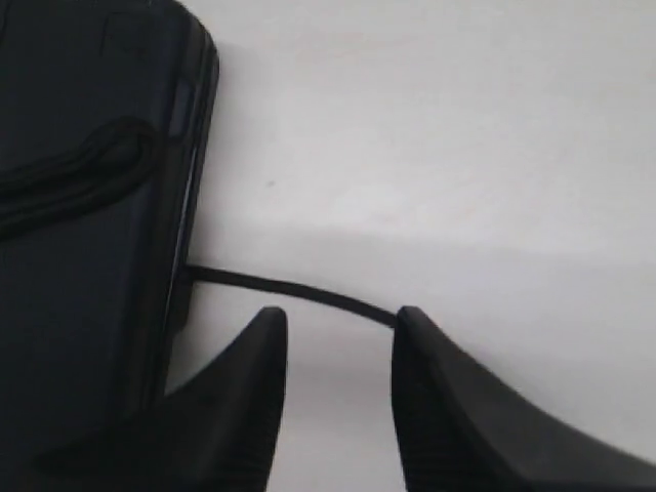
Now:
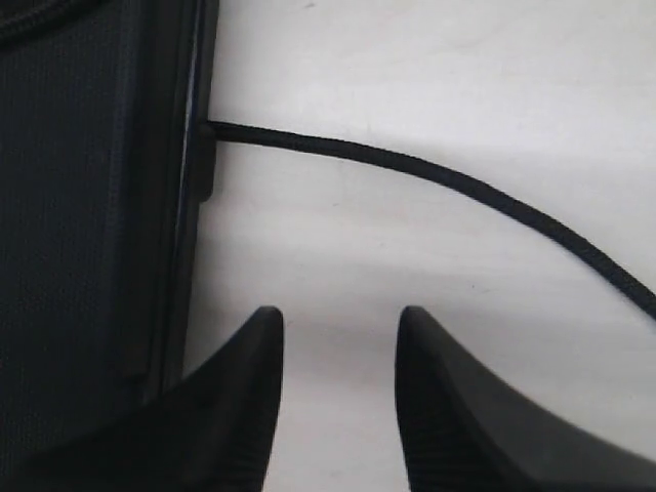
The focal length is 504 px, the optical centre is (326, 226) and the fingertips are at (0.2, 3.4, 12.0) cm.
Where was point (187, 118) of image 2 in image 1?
[174, 261]
